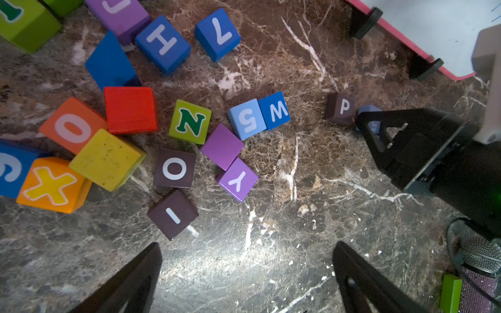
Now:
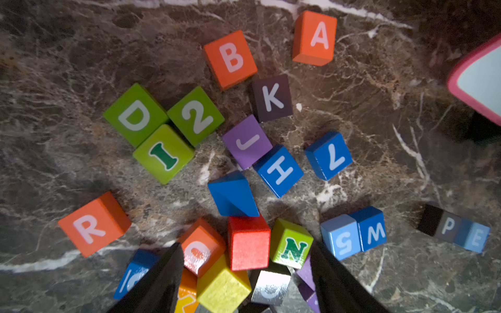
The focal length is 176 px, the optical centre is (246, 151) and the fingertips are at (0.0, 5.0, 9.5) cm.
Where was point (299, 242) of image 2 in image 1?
[196, 113]
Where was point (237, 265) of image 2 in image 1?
[115, 127]
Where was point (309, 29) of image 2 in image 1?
out of view
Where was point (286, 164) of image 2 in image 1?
[168, 34]
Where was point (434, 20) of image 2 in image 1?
out of view
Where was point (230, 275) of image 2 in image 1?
[109, 137]
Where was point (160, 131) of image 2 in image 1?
out of view
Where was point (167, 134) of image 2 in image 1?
out of view
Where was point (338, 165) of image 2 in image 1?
[226, 40]
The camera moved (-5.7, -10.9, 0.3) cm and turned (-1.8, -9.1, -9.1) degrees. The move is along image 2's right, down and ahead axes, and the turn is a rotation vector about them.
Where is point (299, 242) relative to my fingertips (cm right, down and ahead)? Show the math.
In image 1: (196, 113)
Lens distortion: small
With the camera's turn undone = (196, 113) rotated by (1.8, 9.1, 9.1) degrees = (232, 103)
Shift in y = 103 - 242 = -139 px
Pixels from centre = 103 - 151 = -48 px
Depth = (focal length * move down - pixels from centre * move ahead) / shift = (176 * (-10.9) - (-48) * 0.3) / (-139) = (-1918.4 - (-14.4)) / (-139) = -1904 / (-139) = 13.7 cm
Right of the camera: about 4.2 cm
Down from the camera: about 6.6 cm
From the fingertips = (right, down, depth) - fingertips = (4.2, 6.6, 13.7) - (0.0, 5.0, 9.5) = (4.2, 1.6, 4.2) cm
Between the fingers? no
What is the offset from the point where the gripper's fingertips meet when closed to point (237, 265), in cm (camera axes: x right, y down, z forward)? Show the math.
In image 1: (115, 127)
Lens distortion: small
With the camera's turn undone = (115, 127) rotated by (1.8, 9.1, 9.1) degrees = (159, 107)
Shift in y = 107 - 265 = -158 px
Pixels from centre = 107 - 151 = -44 px
Depth = (focal length * move down - pixels from centre * move ahead) / shift = (176 * (-10.9) - (-44) * 0.3) / (-158) = (-1918.4 - (-13.2)) / (-158) = -1905.2 / (-158) = 12.1 cm
Right of the camera: about -0.6 cm
Down from the camera: about 7.3 cm
From the fingertips = (right, down, depth) - fingertips = (-0.6, 7.3, 12.1) - (0.0, 5.0, 9.5) = (-0.6, 2.3, 2.6) cm
Between the fingers? no
